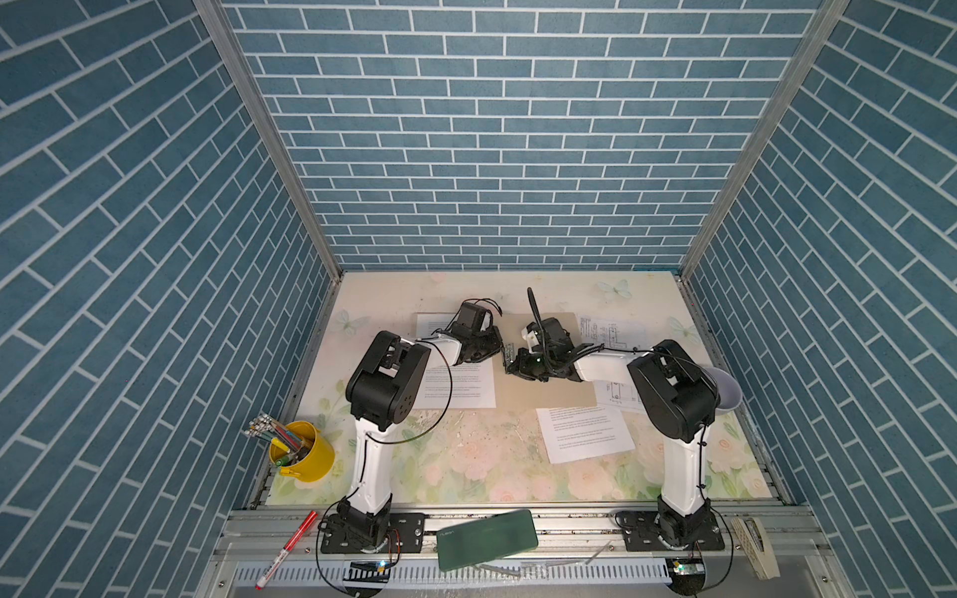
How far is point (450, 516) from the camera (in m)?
0.786
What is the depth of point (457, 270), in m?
1.276
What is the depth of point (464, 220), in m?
1.125
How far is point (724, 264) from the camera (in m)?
1.079
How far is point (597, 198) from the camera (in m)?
1.066
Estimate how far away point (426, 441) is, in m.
0.879
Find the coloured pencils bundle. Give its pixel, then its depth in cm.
(285, 446), 75.6 cm
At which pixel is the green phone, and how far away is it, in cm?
(504, 534), 73.6 cm
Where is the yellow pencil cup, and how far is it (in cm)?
(300, 452), 73.2 cm
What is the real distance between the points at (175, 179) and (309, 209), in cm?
43.4
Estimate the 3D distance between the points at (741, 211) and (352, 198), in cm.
109.0
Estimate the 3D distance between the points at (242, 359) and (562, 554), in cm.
79.7
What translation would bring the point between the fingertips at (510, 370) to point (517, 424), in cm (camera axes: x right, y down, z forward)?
1.3, 11.8, -8.6
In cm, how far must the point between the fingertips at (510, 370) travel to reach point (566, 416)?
18.6
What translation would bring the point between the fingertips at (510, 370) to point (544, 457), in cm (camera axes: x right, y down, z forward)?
7.3, 17.8, -13.8
